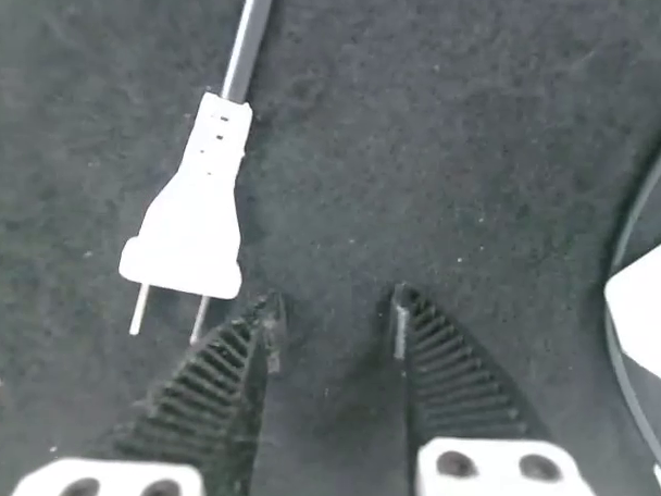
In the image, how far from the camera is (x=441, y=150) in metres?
0.114

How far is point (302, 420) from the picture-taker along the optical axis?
136 mm

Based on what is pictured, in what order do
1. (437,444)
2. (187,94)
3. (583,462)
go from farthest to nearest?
(583,462), (187,94), (437,444)

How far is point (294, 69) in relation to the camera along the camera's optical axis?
0.334 ft

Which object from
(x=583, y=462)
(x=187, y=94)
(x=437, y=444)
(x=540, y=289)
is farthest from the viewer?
(x=583, y=462)

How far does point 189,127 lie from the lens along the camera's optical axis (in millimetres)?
102

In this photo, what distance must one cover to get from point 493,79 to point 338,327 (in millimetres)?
70

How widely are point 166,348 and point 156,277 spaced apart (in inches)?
0.83

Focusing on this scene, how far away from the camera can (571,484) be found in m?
0.072

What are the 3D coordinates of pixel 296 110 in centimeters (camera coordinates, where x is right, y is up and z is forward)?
(-0.7, 2.9, 10.5)

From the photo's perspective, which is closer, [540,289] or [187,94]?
[187,94]

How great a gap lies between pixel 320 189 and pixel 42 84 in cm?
5.9

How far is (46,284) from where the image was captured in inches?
4.31

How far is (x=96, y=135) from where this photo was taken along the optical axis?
9.9 cm

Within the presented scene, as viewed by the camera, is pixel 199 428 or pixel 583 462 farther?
pixel 583 462

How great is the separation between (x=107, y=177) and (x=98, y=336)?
39mm

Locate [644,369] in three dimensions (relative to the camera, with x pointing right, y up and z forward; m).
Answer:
(0.095, -0.037, 0.150)

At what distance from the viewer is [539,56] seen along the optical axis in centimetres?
11.0

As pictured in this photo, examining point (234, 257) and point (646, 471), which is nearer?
point (234, 257)

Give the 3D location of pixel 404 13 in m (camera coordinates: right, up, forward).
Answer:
(0.015, 0.048, 0.101)

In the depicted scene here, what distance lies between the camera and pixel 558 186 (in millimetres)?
123

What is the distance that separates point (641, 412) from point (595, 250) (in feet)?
0.195

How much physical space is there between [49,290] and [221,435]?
5.6 cm
